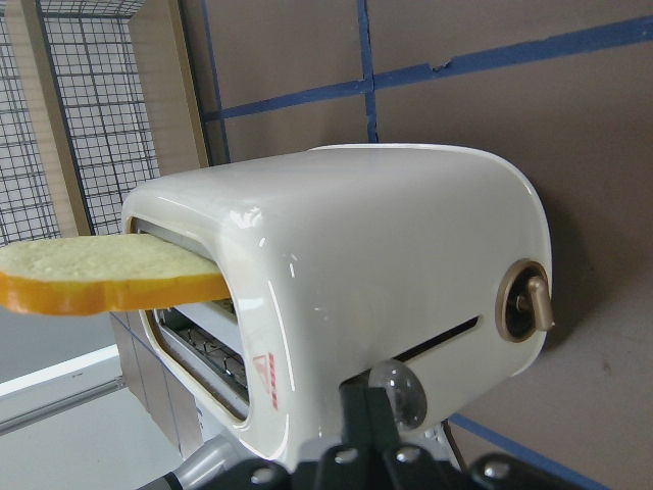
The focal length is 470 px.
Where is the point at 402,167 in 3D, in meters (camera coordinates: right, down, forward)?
(0.036, -0.037, 0.229)

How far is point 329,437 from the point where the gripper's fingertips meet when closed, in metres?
0.02

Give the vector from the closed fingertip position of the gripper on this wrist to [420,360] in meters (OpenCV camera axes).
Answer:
(0.025, -0.011, 0.029)

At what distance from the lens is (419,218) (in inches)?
7.74

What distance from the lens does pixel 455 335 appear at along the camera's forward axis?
20.4cm

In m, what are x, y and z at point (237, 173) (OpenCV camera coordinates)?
(-0.051, -0.040, 0.265)

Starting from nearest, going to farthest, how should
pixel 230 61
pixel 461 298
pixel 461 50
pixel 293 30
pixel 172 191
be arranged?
pixel 461 298 → pixel 172 191 → pixel 461 50 → pixel 293 30 → pixel 230 61

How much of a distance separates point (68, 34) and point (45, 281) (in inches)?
22.27

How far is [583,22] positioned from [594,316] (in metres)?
0.14

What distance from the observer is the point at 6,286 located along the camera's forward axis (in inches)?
7.36

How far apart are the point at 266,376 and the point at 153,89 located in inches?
21.35

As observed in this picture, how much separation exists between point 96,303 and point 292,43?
0.28m

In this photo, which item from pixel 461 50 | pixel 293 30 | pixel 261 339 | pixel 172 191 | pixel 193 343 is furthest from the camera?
pixel 293 30

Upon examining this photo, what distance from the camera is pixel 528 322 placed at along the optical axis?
0.735 ft

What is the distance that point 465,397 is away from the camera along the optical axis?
216 millimetres

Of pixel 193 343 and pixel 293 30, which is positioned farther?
pixel 293 30

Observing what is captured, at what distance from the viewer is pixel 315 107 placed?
383 millimetres

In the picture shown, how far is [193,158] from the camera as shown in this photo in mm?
568

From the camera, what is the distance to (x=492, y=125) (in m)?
0.26

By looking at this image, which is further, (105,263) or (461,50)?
(461,50)

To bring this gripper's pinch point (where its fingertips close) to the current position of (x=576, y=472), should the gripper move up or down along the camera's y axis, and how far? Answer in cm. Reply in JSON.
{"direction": "down", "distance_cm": 7.3}

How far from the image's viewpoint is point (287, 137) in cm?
42.7

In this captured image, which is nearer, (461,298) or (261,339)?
(261,339)

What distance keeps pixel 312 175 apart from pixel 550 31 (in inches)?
5.23

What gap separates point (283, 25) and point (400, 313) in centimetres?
30.3

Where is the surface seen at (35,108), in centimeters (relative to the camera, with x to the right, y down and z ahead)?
(-33.2, -15.4, 53.4)

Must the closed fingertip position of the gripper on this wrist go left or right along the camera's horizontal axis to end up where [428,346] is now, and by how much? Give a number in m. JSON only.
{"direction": "right", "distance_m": 0.029}
